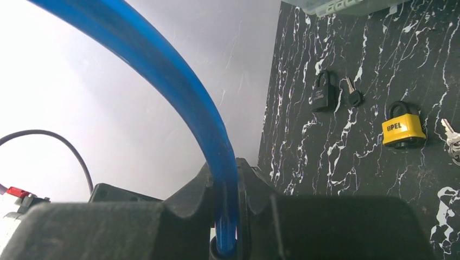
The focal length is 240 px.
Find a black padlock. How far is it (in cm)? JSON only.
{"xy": [323, 96], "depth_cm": 48.3}
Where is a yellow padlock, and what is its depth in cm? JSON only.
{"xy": [404, 136], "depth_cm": 31.1}
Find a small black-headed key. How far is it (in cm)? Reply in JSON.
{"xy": [355, 97], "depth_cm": 42.6}
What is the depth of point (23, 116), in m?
0.686
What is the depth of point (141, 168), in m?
0.819
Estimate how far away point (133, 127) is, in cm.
77.5
